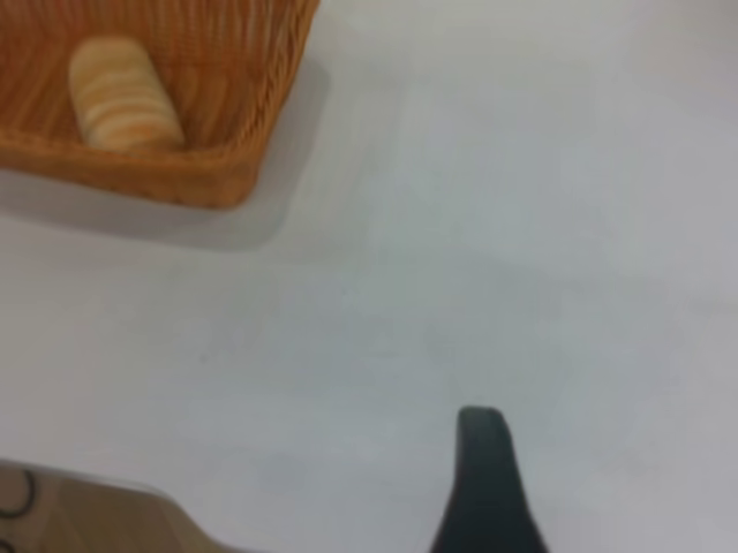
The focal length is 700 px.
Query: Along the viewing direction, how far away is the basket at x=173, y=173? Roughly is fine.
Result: about 46 cm
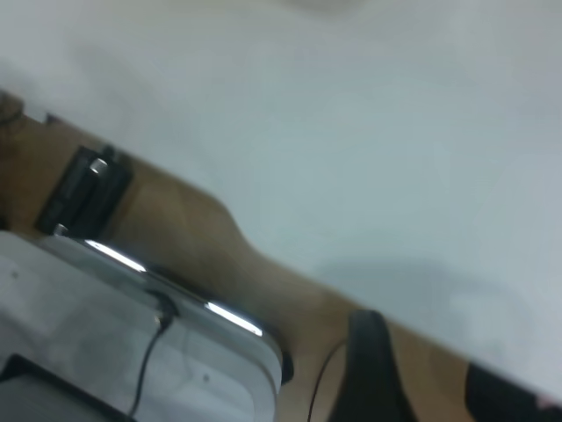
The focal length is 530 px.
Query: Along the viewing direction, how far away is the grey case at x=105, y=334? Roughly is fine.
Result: about 39 cm
